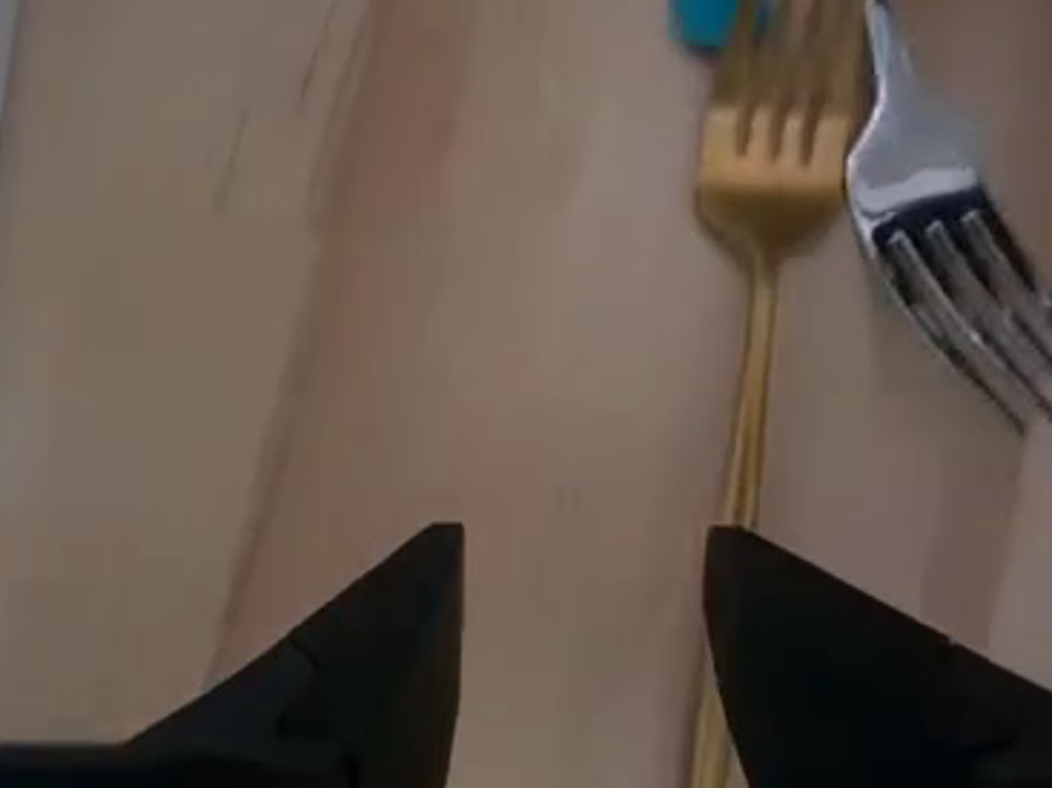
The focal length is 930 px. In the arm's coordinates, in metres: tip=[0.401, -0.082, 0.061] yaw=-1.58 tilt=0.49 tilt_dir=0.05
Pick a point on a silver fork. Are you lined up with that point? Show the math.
Silver fork: at (950, 262)
Where the gripper would land: (580, 565)
Error right in the picture ≈ 0.070 m
Error up in the picture ≈ 0.055 m
Picture right, in the arm's axes = (cos(yaw), sin(yaw)) = (cos(-1.58), sin(-1.58)) = (-0.009, -1.000)
Picture up, in the arm's axes = (-sin(yaw), cos(yaw)) = (1.000, -0.009)
Move = error right × picture right + error up × picture up = 0.070 × (-0.009, -1.000) + 0.055 × (1.000, -0.009) = (0.054, -0.070) m
New position = tip + move = (0.401, -0.082) + (0.054, -0.070) = (0.455, -0.152) m
Distance to move = √(0.054² + (-0.070)²) = 0.088 m
Lined up (within 0.02 m)? 0.088 ≥ 0.02, so no
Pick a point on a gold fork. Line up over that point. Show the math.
Gold fork: at (783, 116)
Where the gripper would land: (580, 565)
Error right in the picture ≈ 0.039 m
Error up in the picture ≈ 0.082 m
Picture right, in the arm's axes = (cos(yaw), sin(yaw)) = (cos(-1.58), sin(-1.58)) = (-0.009, -1.000)
Picture up, in the arm's axes = (-sin(yaw), cos(yaw)) = (1.000, -0.009)
Move = error right × picture right + error up × picture up = 0.039 × (-0.009, -1.000) + 0.082 × (1.000, -0.009) = (0.082, -0.040) m
New position = tip + move = (0.401, -0.082) + (0.082, -0.040) = (0.483, -0.122) m
Distance to move = √(0.082² + (-0.040)²) = 0.091 m
Already lined up (within 0.02 m)? 0.091 ≥ 0.02, so no
